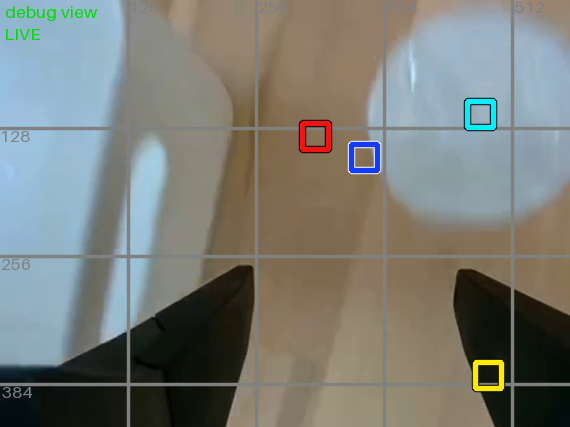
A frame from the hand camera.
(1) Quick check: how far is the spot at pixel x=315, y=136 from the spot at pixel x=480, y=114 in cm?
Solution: Approximately 8.0 centimeters.
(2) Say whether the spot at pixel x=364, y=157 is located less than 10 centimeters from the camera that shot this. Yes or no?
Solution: No.
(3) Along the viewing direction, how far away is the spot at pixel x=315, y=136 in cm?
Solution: Approximately 15.7 centimeters.
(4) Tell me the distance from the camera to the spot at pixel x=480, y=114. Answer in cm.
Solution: Approximately 8.3 centimeters.
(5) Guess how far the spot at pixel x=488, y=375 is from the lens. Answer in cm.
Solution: Approximately 8.6 centimeters.
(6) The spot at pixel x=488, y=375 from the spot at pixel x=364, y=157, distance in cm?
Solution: Approximately 8.8 centimeters.
